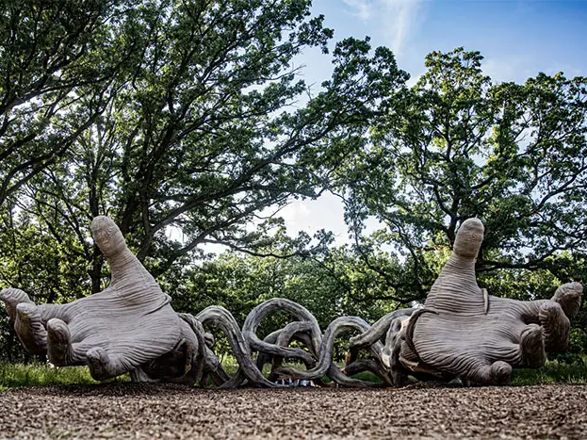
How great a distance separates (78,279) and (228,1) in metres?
9.70

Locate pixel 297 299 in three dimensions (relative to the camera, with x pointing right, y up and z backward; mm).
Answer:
(110, -2342, -15667)

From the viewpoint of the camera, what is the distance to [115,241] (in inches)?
268

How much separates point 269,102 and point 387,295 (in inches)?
245

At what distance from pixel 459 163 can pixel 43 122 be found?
9.84 meters

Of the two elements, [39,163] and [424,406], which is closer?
[424,406]

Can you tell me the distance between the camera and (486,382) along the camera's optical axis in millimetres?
6293

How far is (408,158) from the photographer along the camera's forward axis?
1569cm

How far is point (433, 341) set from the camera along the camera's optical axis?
21.8ft

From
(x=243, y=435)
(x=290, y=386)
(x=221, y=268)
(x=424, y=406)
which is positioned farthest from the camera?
(x=221, y=268)

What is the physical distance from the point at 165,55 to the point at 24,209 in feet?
23.1

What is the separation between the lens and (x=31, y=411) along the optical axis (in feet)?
13.5

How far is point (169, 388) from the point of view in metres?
6.40

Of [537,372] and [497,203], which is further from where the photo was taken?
[497,203]

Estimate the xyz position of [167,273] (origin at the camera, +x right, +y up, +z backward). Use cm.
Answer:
(-385, -164, -1609)

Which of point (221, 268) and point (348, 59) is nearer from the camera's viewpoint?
point (348, 59)

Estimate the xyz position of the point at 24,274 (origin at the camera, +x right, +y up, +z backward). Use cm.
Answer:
(-937, -190, -1828)

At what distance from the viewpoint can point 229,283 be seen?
17.5 metres

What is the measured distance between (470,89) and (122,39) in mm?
9835

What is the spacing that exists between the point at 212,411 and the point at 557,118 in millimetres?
13454

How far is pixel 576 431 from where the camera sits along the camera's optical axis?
3.25m

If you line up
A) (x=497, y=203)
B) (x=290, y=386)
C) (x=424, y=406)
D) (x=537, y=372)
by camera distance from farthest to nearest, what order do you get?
(x=497, y=203) → (x=537, y=372) → (x=290, y=386) → (x=424, y=406)

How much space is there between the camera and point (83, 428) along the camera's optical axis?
3.49 meters
